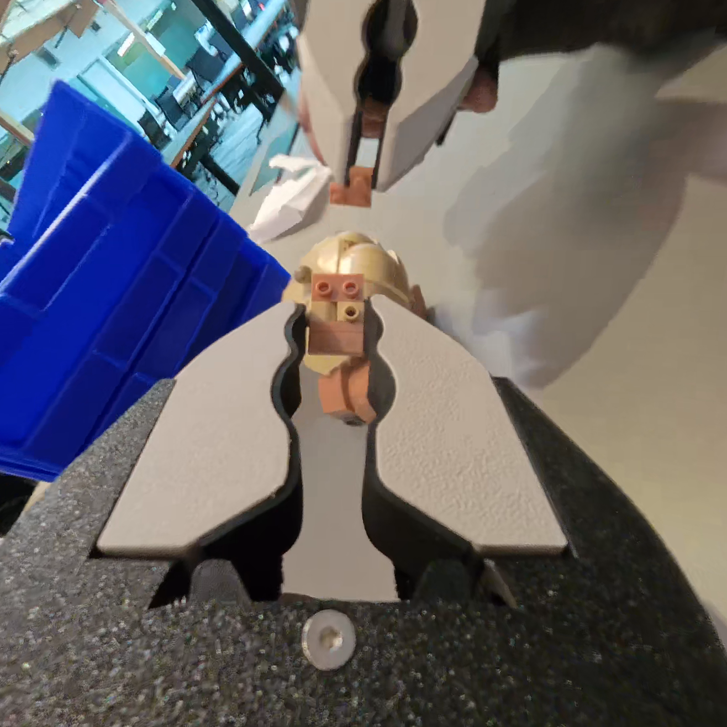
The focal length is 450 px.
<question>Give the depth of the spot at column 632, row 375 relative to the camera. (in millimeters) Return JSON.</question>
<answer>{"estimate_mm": 188}</answer>
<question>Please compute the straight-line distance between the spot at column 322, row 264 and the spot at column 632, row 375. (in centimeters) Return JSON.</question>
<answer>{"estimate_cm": 15.1}</answer>
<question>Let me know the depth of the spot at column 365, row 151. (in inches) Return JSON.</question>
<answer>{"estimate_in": 19.1}</answer>
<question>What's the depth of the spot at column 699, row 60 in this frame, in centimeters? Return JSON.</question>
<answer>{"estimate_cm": 25.3}</answer>
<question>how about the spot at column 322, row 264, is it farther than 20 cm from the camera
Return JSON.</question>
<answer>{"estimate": true}</answer>
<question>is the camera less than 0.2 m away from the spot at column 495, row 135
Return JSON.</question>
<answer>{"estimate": false}</answer>
